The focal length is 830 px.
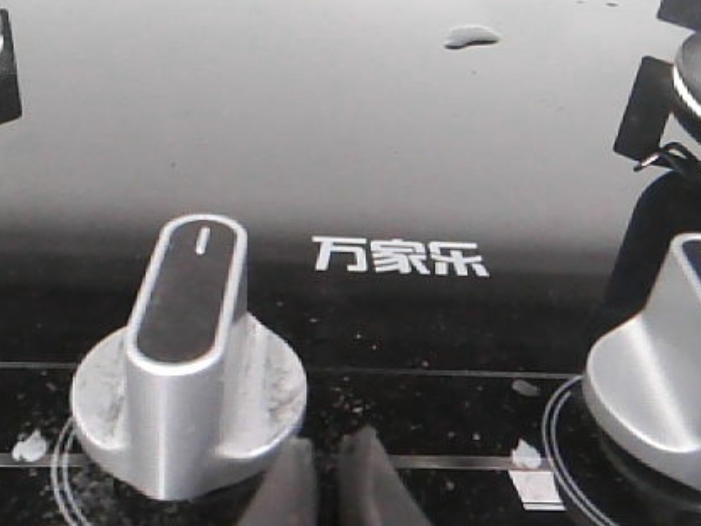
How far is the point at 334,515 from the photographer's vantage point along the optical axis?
0.308 feet

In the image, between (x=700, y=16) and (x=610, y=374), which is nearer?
(x=610, y=374)

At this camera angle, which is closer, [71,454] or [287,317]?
[71,454]

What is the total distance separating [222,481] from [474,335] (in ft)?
0.28

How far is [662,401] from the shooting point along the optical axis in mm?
157

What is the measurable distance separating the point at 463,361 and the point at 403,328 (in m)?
0.02

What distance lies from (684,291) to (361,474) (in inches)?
3.62

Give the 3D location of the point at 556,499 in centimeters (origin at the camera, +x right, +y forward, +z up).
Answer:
(4.1, 16.9, -4.8)

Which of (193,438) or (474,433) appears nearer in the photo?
(193,438)

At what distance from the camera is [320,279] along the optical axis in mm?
220

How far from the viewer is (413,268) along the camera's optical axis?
0.23 m

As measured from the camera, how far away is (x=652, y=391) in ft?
0.52

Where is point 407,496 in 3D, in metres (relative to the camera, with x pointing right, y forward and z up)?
(0.006, 0.088, -0.025)

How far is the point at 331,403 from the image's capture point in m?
0.18

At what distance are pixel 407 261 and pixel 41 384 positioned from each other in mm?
101

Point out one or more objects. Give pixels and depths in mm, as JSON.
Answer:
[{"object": "knob", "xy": [190, 357], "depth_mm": 128}]

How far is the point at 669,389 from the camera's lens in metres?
0.16

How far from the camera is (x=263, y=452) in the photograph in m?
0.14
